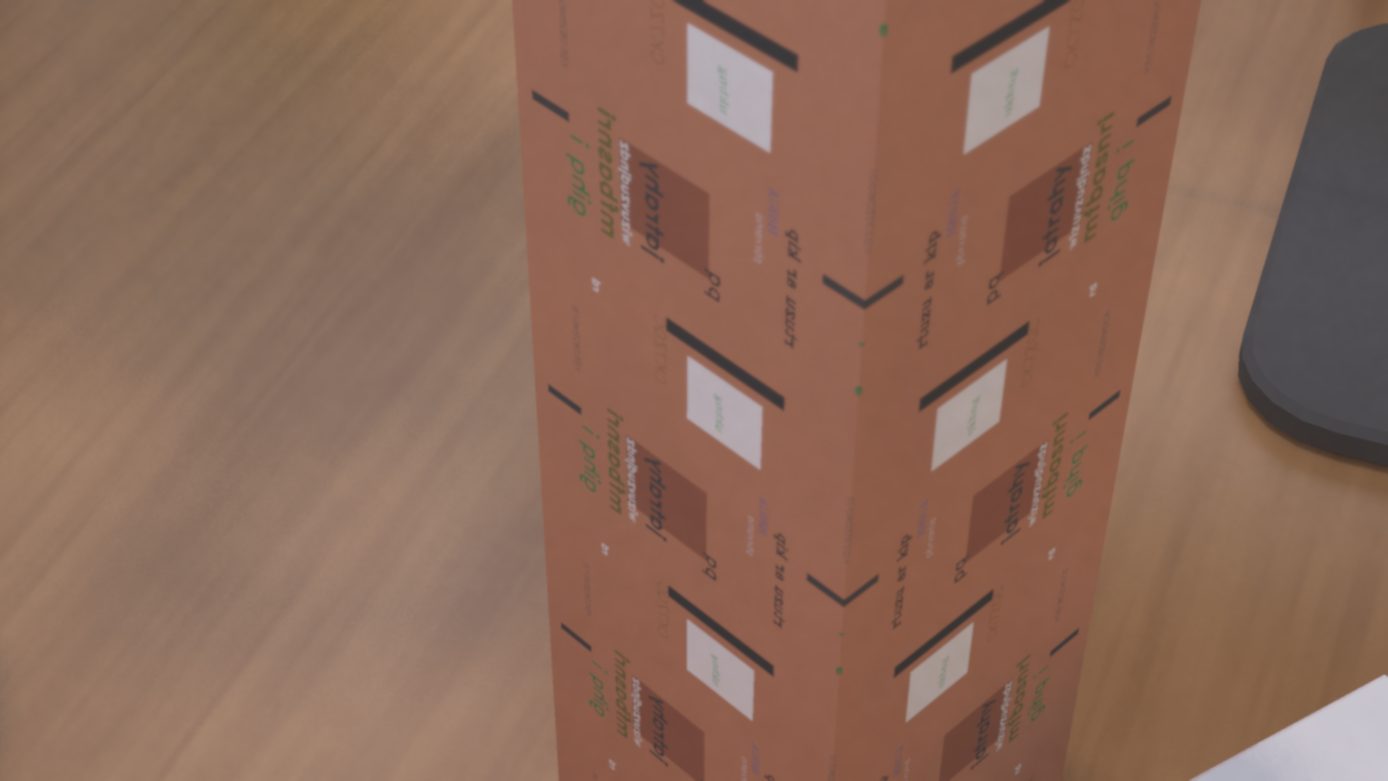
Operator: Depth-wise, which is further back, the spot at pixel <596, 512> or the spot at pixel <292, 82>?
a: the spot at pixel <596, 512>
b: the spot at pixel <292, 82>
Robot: b
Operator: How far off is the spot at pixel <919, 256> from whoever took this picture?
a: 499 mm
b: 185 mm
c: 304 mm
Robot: c
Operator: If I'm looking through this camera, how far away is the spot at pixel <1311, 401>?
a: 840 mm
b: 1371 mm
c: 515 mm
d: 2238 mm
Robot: c
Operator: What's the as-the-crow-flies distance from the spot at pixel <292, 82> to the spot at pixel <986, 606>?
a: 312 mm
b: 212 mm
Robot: a
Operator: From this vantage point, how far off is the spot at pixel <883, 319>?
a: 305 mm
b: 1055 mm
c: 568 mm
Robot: a
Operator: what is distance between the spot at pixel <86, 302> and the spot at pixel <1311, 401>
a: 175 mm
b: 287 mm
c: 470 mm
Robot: b
